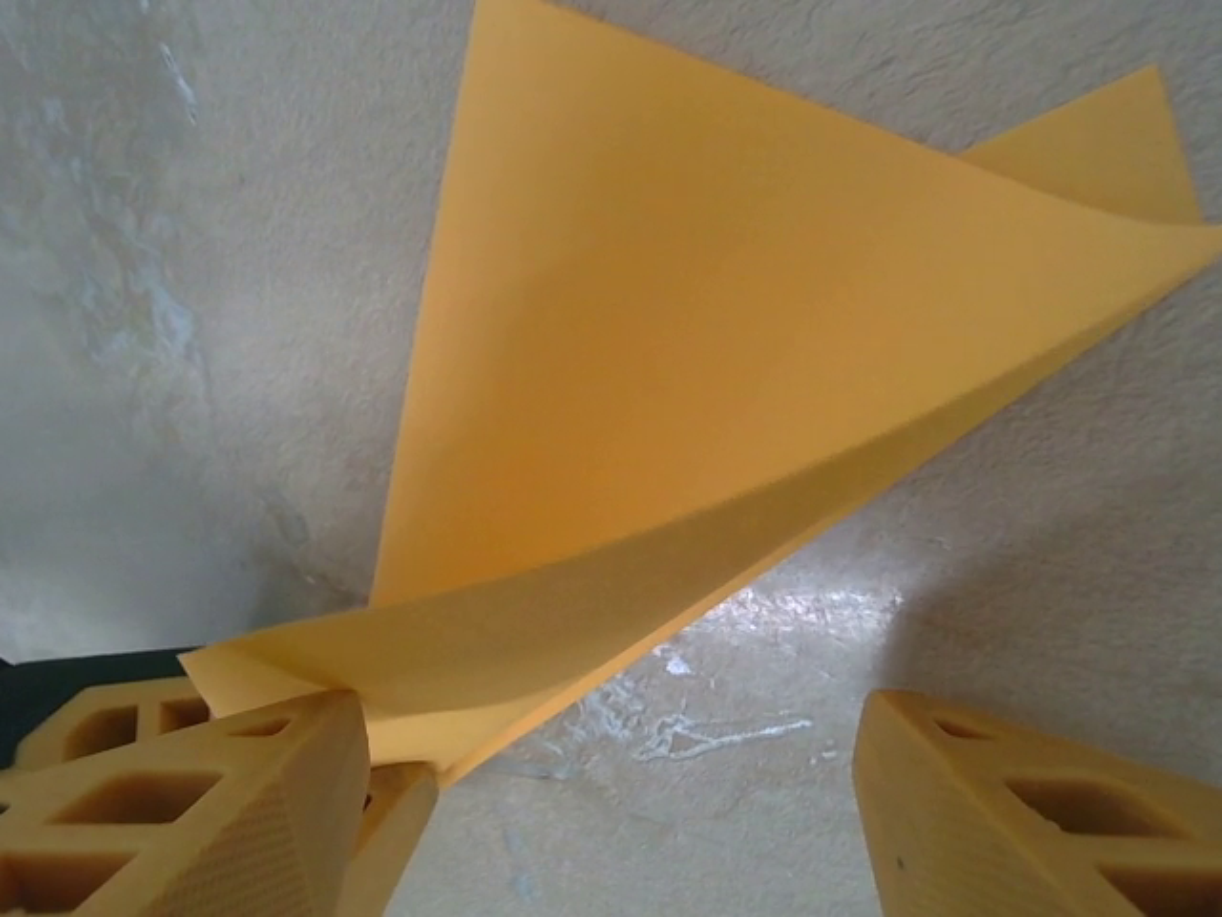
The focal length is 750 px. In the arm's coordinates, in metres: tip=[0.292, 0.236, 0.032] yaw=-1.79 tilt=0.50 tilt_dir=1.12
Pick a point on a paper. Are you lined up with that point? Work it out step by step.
Paper: at (718, 304)
Going straight down, the gripper lands at: (679, 639)
Gap right in the image ≈ 0.005 m
Gap up in the image ≈ 0.050 m
Image right, in the arm's axes = (cos(yaw), sin(yaw)) = (cos(-1.79), sin(-1.79)) = (-0.217, -0.976)
Image up, in the arm's axes = (-sin(yaw), cos(yaw)) = (0.976, -0.217)
Move = gap right * image right + gap up * image up = 0.005 * (-0.217, -0.976) + 0.050 * (0.976, -0.217) = (0.048, -0.016) m
Target = tip + move = (0.292, 0.236) + (0.048, -0.016) = (0.340, 0.220) m
Length of the move = sqrt(0.048^2 + (-0.016)^2) = 0.051 m
Lined up (within 0.02 m)? 0.051 >= 0.02, so no
